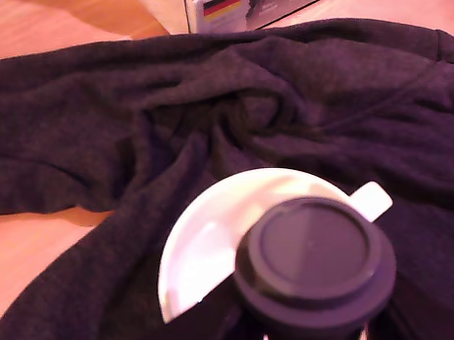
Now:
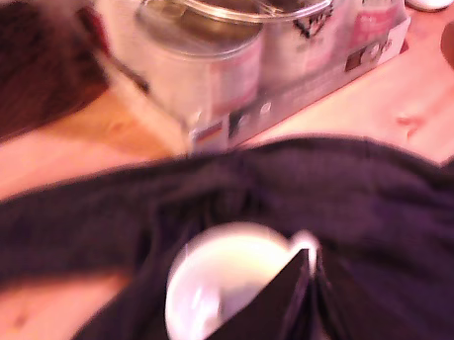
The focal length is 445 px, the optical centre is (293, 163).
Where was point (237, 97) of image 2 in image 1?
out of view
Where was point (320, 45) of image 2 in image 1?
out of view
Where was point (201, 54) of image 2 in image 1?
out of view
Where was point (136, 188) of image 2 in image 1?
[114, 79]
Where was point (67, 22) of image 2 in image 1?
out of view
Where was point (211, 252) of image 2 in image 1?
[232, 193]
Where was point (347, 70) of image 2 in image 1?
out of view
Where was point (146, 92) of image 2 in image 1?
out of view
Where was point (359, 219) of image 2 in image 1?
[427, 147]
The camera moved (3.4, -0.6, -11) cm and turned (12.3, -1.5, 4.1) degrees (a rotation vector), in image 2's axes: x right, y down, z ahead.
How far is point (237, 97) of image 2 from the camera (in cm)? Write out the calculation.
Same point in image 1: out of view, so can't triangulate
Depth: about 37.8 cm
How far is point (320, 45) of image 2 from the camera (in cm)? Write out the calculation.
Same point in image 1: out of view, so can't triangulate
Depth: about 41.9 cm
